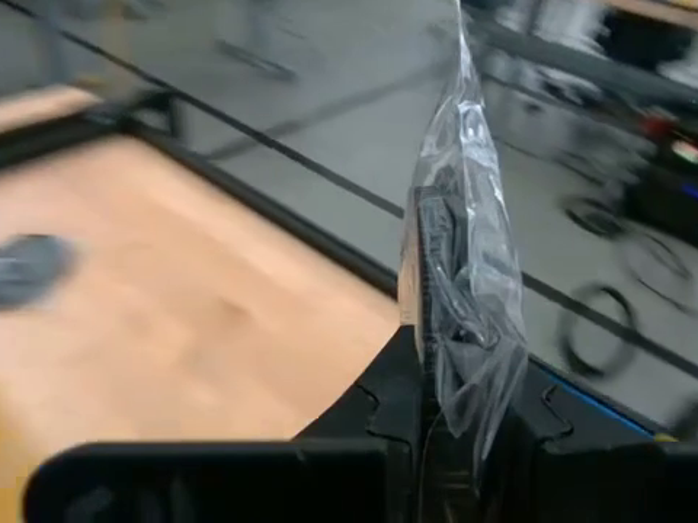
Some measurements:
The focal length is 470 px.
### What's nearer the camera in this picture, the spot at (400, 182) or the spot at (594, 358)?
spot at (594, 358)

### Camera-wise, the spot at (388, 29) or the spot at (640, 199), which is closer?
spot at (640, 199)

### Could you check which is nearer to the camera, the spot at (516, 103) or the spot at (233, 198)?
spot at (233, 198)

